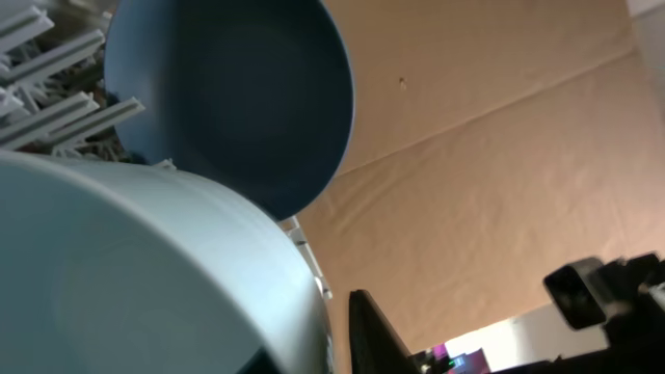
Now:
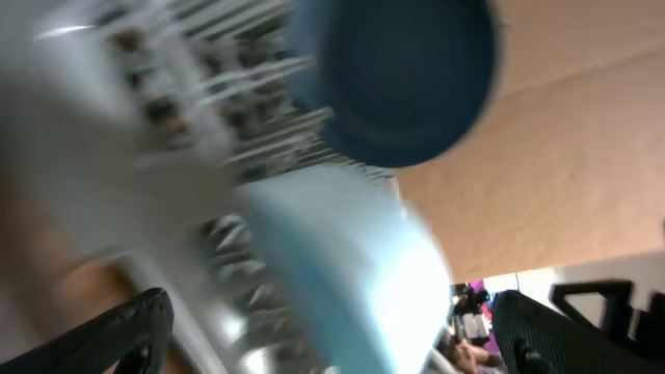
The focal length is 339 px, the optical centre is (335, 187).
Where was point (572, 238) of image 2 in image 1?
[509, 287]
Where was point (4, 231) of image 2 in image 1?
out of view
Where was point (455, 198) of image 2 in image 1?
[383, 260]
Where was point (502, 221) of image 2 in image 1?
[436, 279]
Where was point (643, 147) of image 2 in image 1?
[550, 183]
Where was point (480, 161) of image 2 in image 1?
[401, 216]
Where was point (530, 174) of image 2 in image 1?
[453, 223]
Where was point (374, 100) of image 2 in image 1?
[230, 148]
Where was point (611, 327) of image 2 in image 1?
out of view
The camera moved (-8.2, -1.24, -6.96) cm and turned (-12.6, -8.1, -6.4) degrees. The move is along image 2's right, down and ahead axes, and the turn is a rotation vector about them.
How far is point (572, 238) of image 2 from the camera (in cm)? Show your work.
Same point in image 1: (509, 287)
Lens distortion: small
Without the rotation = (509, 287) rotated by (12.6, 8.1, 6.4) degrees = (555, 237)
Disparity in x = 555 − 572 = -17 px
Pixels from centre = 555 − 335 = 220 px
Depth = (focal length × move right − pixels from centre × move ahead) ÷ disparity = (339 × (-8.2) − 220 × (-6.96)) ÷ (-17) = (-2779.8 − (-1531.2)) ÷ (-17) = -1248.6 ÷ (-17) = 73.4 cm
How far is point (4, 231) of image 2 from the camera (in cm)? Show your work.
Same point in image 1: out of view, so can't triangulate
Estimated depth ≈ 14.3 cm
